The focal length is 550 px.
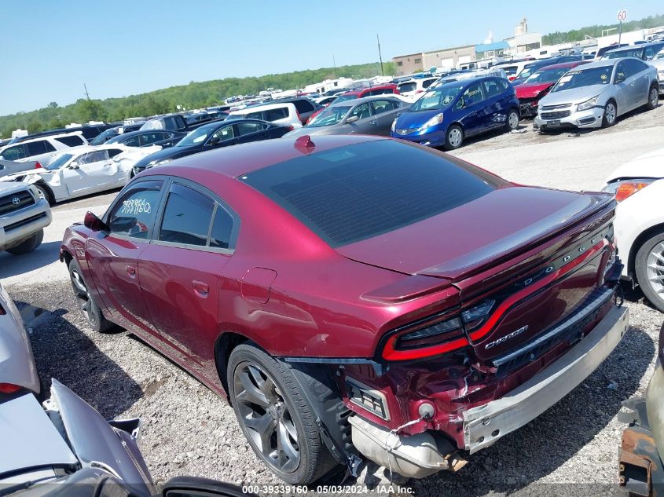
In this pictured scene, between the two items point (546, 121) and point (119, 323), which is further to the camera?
point (546, 121)

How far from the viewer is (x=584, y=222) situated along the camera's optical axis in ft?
9.02

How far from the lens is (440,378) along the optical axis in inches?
91.2

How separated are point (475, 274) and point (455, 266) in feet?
0.32

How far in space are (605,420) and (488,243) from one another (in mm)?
1389

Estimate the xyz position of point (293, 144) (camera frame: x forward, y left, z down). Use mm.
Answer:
(3906, 271, -736)

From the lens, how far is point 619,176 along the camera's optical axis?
15.0ft

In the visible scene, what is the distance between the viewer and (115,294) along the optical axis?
452 cm

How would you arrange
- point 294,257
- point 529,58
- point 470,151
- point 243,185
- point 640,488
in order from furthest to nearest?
point 529,58, point 470,151, point 243,185, point 294,257, point 640,488

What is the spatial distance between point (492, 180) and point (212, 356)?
2117mm

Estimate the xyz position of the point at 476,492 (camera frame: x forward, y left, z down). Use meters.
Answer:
(2.74, -0.72, 1.21)

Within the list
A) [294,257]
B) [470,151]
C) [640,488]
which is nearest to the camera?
[640,488]

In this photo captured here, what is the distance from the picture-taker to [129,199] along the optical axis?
452 centimetres

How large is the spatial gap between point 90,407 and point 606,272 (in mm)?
2767

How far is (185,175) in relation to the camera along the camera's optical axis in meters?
3.70

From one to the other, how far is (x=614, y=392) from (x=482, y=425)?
1477 mm

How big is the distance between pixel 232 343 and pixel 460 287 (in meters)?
1.52

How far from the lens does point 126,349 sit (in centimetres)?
512

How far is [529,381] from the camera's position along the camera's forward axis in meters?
2.52

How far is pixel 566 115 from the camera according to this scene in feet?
44.4

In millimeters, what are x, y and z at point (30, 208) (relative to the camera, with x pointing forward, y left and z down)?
(9156, 4983, -662)

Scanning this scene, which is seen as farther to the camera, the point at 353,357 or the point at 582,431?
the point at 582,431

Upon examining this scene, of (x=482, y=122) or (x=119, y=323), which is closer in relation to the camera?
(x=119, y=323)
